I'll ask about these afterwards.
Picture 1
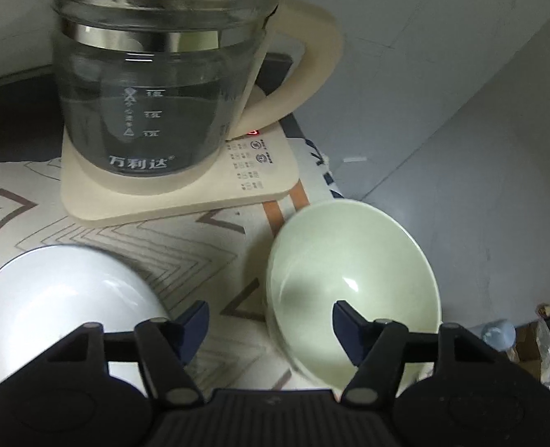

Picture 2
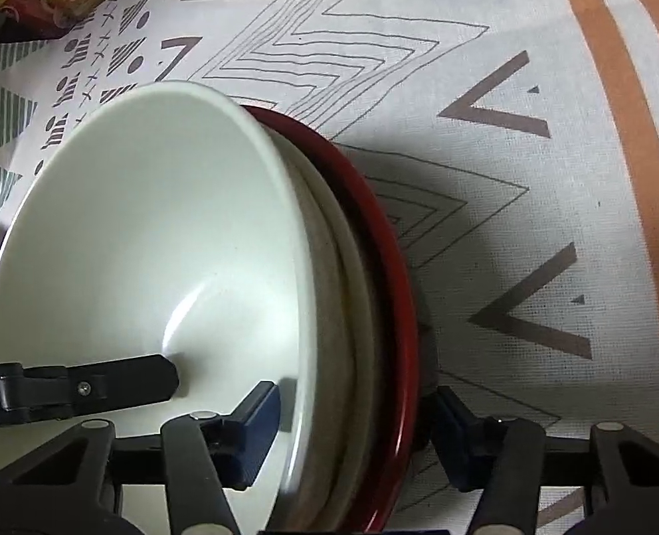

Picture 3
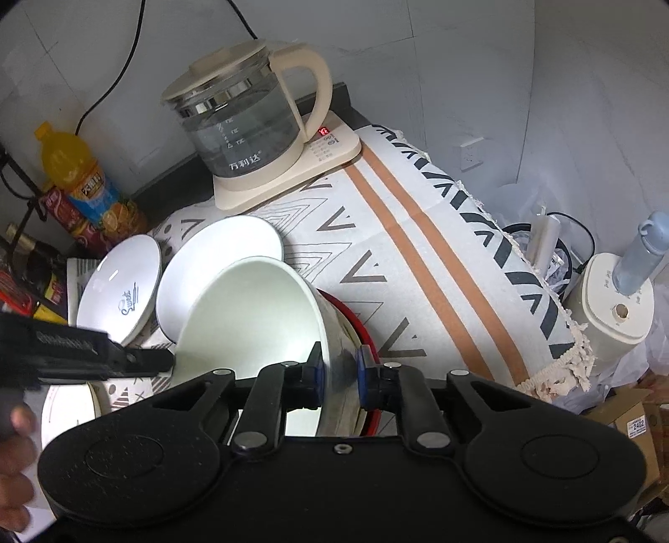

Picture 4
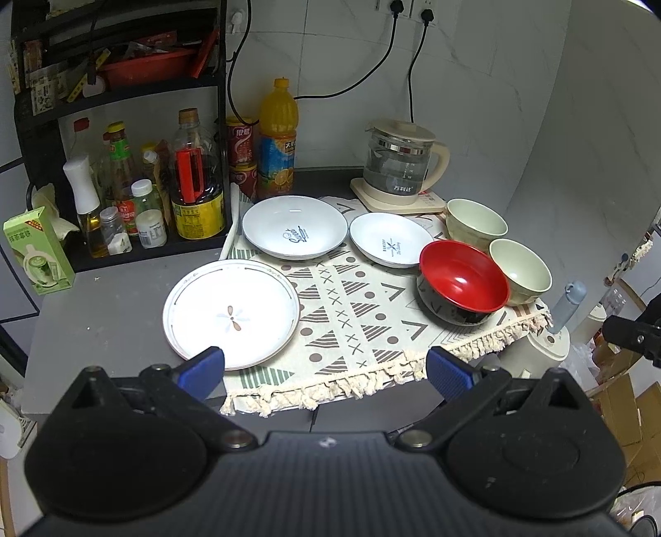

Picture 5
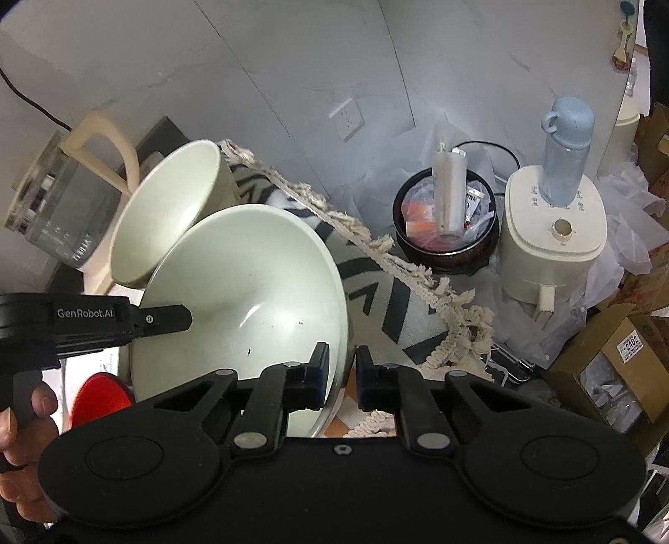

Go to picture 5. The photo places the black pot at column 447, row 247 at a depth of 0.601 metres.
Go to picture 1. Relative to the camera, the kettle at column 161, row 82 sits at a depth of 0.141 metres.
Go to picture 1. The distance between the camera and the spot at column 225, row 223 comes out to 0.272 metres.
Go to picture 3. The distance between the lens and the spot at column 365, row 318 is 0.288 metres.
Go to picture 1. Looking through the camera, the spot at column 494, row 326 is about 0.460 metres away.
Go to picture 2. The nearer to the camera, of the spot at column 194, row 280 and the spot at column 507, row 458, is the spot at column 507, row 458.
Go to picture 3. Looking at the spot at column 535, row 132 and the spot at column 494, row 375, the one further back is the spot at column 535, row 132.
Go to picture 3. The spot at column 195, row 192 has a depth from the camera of 0.473 metres.
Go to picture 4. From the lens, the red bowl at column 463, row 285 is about 0.520 metres away.
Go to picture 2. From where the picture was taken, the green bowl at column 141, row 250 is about 0.184 metres away.
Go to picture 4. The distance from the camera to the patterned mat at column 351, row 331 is 0.451 metres.
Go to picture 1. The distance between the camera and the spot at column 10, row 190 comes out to 0.199 metres.
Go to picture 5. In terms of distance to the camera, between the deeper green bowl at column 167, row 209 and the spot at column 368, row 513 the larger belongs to the deeper green bowl at column 167, row 209.
